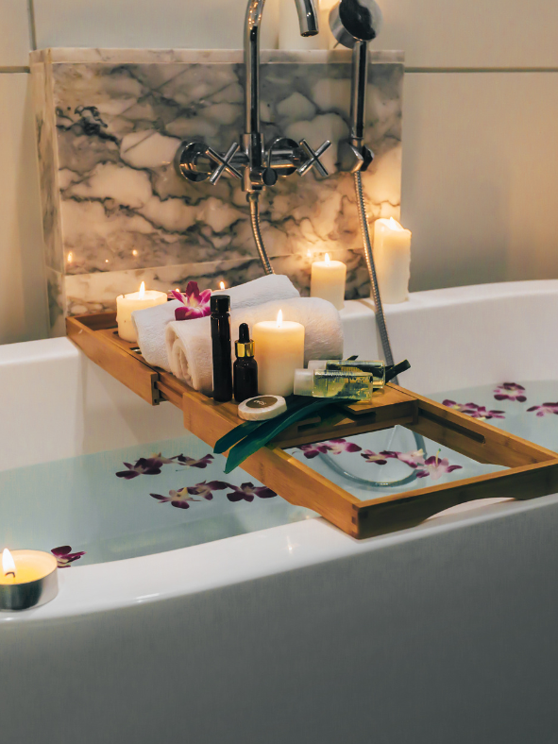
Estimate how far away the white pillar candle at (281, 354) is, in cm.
121.0
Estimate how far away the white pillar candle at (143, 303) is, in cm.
157.7
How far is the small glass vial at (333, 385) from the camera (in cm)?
116.3
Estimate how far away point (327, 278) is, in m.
1.889
